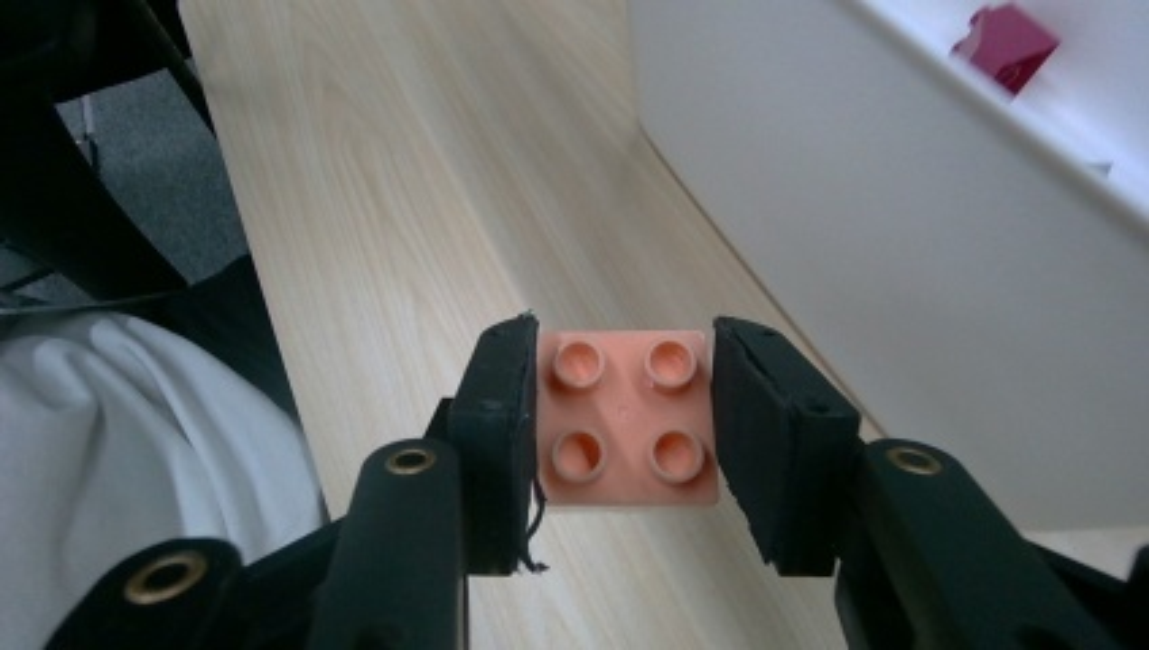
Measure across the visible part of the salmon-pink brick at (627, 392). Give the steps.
Physical span: about 3.1 cm
Edge pixels: (627, 331), (627, 505)
Span in pixels = 505 - 331 = 174 px
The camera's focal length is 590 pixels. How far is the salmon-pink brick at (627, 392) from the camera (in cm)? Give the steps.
Depth = focal length * physical span / span in pixels = 590 * 3.1 / 174 = 10.5 cm
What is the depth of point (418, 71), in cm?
33.1
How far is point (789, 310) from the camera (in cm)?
23.2
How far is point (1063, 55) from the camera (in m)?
0.254
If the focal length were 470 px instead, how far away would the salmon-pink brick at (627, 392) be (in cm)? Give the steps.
Depth = focal length * physical span / span in pixels = 470 * 3.1 / 174 = 8.4 cm
